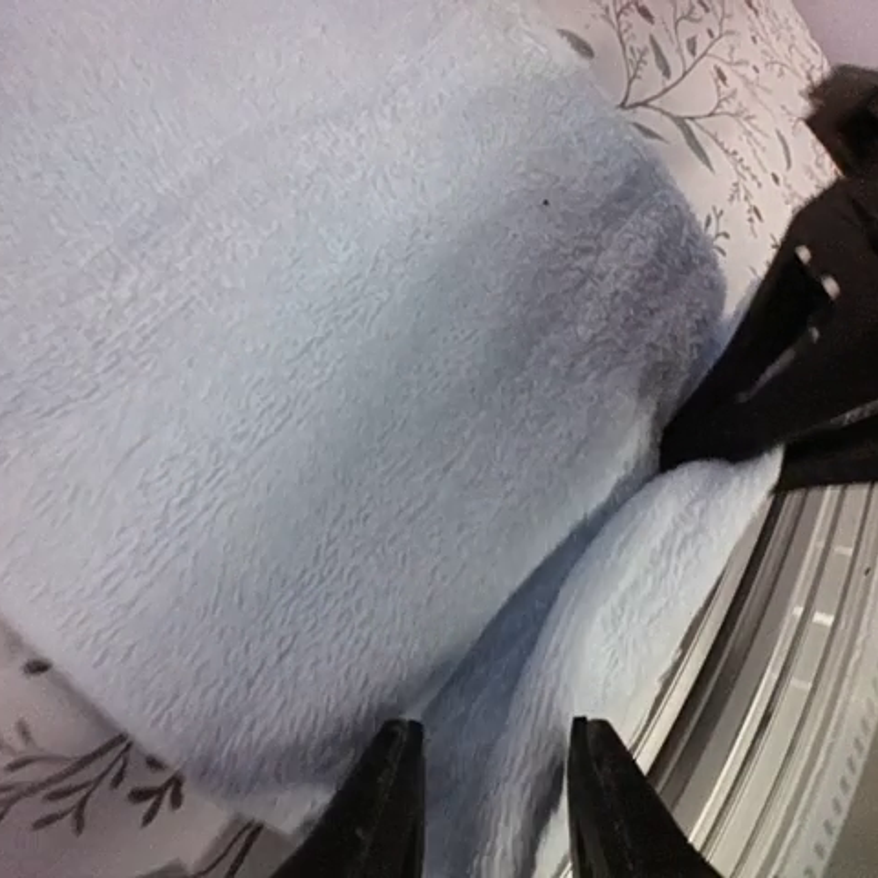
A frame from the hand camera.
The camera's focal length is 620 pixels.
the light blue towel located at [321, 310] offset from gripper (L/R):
31 mm left
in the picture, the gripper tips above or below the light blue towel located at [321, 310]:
below
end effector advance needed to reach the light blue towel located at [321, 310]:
42 mm
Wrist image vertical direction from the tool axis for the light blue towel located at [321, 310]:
up
